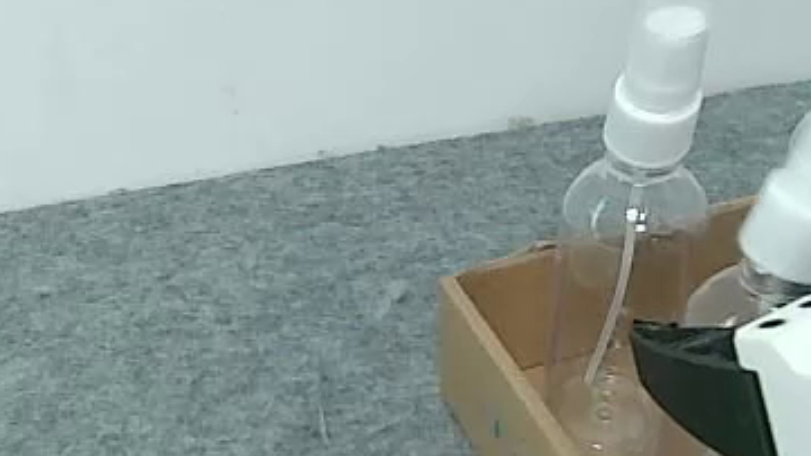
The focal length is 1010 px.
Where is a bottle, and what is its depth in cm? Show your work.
Location: (636, 207)
Endpoints: (562, 207), (695, 241)
Size in pixels = sqrt((695 - 562)**2 + (241 - 207)**2) = 137 px
True size ~ 3.7 cm
Distance = focal length * true size / size in pixels = 1010 * 3.7 / 137 = 27.3 cm
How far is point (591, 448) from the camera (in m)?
0.325
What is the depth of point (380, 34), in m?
0.447
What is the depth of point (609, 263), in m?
0.281
